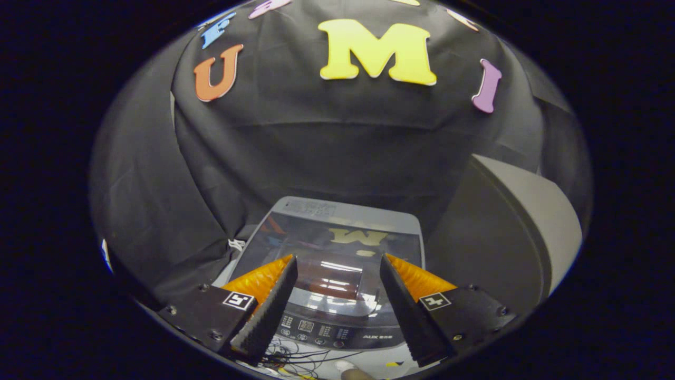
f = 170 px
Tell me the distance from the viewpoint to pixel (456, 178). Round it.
Its depth is about 23 inches.

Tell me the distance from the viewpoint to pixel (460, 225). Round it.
Its depth is about 11 inches.

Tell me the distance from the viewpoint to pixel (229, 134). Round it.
Its depth is about 22 inches.

